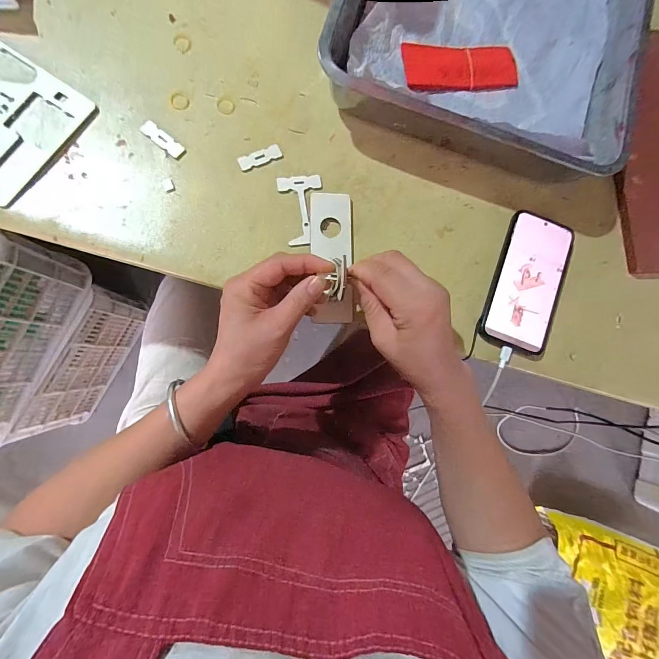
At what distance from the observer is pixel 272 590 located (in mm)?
184

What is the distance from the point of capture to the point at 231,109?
0.379 meters

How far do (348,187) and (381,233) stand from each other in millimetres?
64

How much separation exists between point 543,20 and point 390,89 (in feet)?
0.931

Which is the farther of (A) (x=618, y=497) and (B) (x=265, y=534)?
(A) (x=618, y=497)

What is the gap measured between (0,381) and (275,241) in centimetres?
64.9

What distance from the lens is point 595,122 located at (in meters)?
0.389

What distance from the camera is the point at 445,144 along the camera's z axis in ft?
1.296

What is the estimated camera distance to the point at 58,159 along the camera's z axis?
348mm

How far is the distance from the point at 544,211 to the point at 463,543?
0.396 m

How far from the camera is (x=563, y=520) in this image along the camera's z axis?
1043 millimetres

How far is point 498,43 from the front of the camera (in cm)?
42.4

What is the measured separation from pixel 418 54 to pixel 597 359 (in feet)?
1.388

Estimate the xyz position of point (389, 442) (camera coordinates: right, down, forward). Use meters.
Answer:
(0.094, 0.176, 0.517)

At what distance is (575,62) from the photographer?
0.417 meters

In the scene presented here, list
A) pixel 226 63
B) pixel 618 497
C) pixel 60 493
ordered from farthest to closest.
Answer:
1. pixel 618 497
2. pixel 226 63
3. pixel 60 493

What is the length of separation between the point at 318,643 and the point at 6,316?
2.347ft

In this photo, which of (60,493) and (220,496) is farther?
(60,493)

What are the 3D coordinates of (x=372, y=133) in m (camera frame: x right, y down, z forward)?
(0.051, -0.232, 0.395)

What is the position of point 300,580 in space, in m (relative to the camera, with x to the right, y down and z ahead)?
(-0.017, 0.145, 0.192)

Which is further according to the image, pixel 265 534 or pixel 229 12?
pixel 229 12

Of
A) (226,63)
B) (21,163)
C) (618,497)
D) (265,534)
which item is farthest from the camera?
(618,497)

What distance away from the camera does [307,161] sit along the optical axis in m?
0.383
